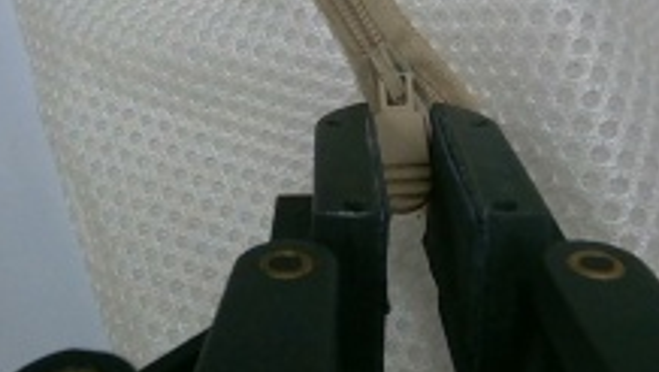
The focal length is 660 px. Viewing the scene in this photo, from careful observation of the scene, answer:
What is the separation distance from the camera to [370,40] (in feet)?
0.315

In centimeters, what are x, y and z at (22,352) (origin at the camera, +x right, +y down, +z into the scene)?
(-6.0, 3.2, 13.4)

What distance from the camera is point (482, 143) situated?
3.32 inches

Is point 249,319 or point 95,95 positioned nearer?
point 249,319

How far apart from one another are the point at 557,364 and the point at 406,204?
1.22 inches

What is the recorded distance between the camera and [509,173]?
0.079 m

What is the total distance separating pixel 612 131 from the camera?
0.361 feet

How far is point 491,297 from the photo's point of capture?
2.92 inches

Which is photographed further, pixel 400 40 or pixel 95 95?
pixel 95 95

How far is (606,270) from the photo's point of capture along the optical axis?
68 millimetres

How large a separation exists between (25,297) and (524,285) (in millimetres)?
103

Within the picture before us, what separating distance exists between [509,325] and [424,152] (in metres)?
0.027

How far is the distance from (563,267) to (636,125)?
0.063 meters

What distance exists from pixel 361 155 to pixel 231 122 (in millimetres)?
31

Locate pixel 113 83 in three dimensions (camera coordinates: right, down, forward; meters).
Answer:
(-0.038, -0.018, 0.115)

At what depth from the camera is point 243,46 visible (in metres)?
0.107

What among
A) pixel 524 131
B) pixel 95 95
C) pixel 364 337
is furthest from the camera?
pixel 95 95

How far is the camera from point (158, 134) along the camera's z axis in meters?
0.110

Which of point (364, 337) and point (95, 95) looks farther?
point (95, 95)

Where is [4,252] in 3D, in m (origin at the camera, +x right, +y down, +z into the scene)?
(-0.065, 0.013, 0.135)

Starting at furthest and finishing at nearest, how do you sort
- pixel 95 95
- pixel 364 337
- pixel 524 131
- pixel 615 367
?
pixel 95 95 → pixel 524 131 → pixel 364 337 → pixel 615 367

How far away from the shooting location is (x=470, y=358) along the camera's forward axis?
3.05 inches
